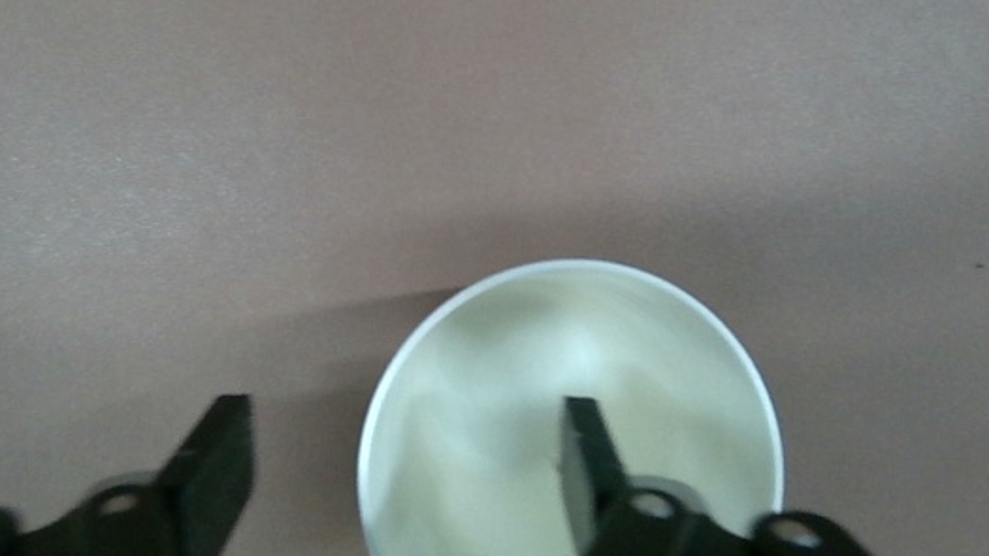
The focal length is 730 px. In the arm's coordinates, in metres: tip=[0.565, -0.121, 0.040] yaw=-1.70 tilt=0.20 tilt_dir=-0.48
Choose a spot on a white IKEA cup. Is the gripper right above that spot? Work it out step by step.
White IKEA cup: at (458, 485)
Spot straight below the gripper: (404, 453)
Error right in the picture ≈ 0.013 m
Error up in the picture ≈ -0.016 m
Picture right, in the arm's axes = (cos(yaw), sin(yaw)) = (cos(-1.70), sin(-1.70)) = (-0.129, -0.992)
Picture up, in the arm's axes = (-sin(yaw), cos(yaw)) = (0.992, -0.129)
Move = error right * picture right + error up * picture up = 0.013 * (-0.129, -0.992) + (-0.016) * (0.992, -0.129) = (-0.018, -0.011) m
Goal = tip + move = (0.565, -0.121) + (-0.018, -0.011) = (0.547, -0.132) m
Distance to move = sqrt((-0.018)^2 + (-0.011)^2) = 0.021 m
Lined up (within 0.02 m)? 0.021 >= 0.02, so no
